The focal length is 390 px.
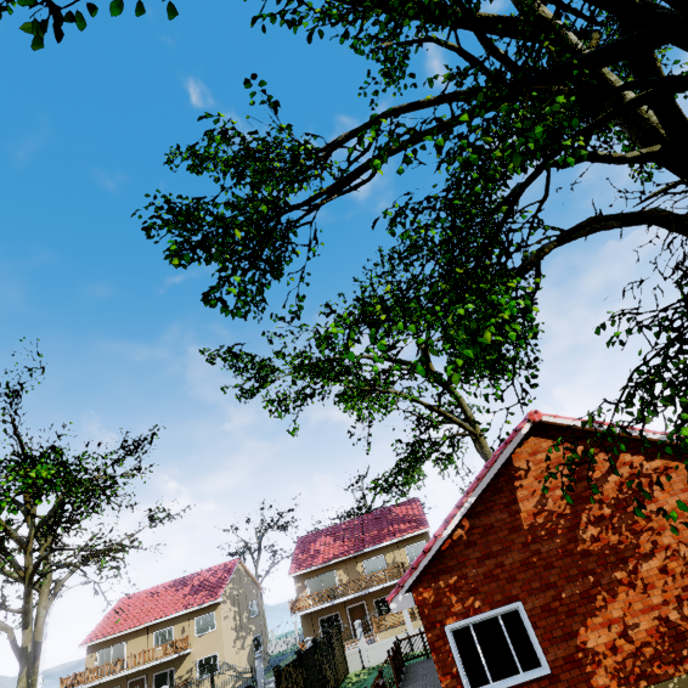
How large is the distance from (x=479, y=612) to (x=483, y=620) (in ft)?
0.60

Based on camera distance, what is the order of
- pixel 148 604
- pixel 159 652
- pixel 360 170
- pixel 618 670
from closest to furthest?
pixel 360 170
pixel 618 670
pixel 159 652
pixel 148 604

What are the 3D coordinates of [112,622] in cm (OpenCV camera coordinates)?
(-2211, 2657, 3859)

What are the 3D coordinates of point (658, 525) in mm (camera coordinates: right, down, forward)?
(8030, 4603, 9990)

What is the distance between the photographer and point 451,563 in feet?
34.4

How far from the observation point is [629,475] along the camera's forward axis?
10.6m

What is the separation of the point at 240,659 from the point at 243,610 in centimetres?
407

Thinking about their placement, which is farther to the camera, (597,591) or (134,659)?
(134,659)

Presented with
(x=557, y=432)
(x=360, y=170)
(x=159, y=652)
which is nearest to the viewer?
(x=360, y=170)

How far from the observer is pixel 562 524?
10.4 metres

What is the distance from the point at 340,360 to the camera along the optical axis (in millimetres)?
25450

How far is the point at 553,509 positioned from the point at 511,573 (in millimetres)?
2008

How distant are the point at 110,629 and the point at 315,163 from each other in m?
45.8

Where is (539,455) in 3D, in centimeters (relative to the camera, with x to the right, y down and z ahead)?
(564, 317, 1126)

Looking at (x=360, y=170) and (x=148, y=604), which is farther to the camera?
(x=148, y=604)

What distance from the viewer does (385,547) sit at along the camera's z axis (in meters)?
36.1

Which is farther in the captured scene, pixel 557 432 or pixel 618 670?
pixel 557 432

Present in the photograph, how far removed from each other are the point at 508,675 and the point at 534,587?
1.96m

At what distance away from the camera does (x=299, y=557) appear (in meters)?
38.2

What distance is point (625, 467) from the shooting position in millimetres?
10706

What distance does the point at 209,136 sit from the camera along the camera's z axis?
575cm

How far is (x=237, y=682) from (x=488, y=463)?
3813cm

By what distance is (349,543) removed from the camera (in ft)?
123
